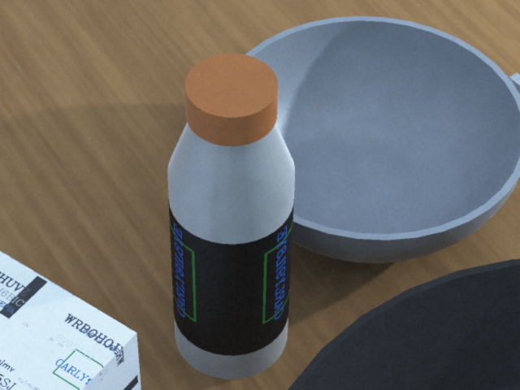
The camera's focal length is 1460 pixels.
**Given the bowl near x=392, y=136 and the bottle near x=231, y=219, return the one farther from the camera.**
The bowl

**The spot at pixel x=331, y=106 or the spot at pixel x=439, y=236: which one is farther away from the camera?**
The spot at pixel x=331, y=106

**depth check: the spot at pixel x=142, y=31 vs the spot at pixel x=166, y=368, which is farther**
The spot at pixel x=142, y=31

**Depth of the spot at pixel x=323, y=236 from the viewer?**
0.545 m

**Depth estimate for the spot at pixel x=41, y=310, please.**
0.478 m

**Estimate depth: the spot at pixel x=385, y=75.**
0.635 m

